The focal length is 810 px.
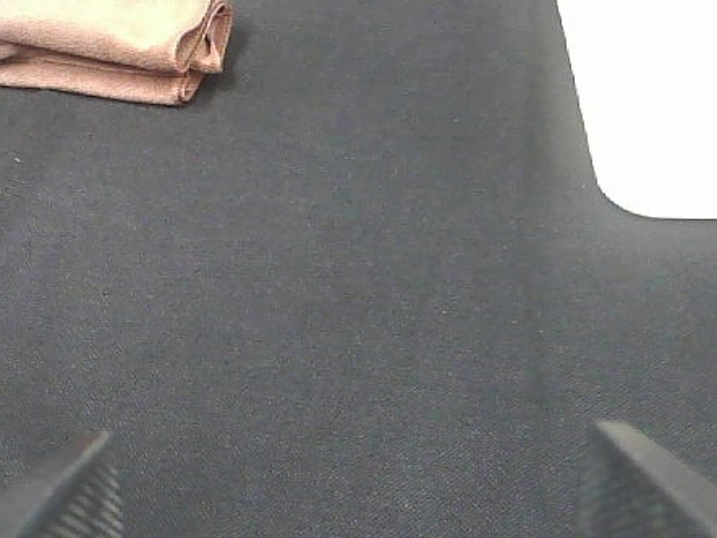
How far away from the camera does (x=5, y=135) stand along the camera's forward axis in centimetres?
50.4

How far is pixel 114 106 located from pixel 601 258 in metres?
0.316

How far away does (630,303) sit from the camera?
1.372 ft

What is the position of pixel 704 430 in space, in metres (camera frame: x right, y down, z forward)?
(0.158, 0.074, 0.375)

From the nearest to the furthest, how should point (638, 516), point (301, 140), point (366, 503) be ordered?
point (638, 516)
point (366, 503)
point (301, 140)

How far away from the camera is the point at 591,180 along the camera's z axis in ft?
1.544

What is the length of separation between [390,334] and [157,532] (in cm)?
14.4

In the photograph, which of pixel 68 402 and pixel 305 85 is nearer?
pixel 68 402

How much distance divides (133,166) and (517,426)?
0.895 feet

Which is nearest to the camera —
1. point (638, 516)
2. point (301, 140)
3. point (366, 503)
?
point (638, 516)

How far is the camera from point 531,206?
46.0 cm

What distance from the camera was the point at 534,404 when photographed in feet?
1.261

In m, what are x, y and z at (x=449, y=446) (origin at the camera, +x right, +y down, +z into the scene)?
(0.042, 0.081, 0.372)

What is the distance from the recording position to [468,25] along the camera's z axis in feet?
1.861

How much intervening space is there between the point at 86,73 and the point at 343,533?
1.152 ft

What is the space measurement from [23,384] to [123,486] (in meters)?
0.078

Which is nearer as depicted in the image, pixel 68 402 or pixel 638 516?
pixel 638 516

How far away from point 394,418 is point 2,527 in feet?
0.988

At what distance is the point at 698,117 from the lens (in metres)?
0.488

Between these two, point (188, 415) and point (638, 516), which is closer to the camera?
point (638, 516)

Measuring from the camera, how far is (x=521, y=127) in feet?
1.642

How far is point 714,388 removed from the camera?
38.8cm

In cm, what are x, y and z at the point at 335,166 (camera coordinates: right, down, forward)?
(-1.4, -6.1, 48.3)
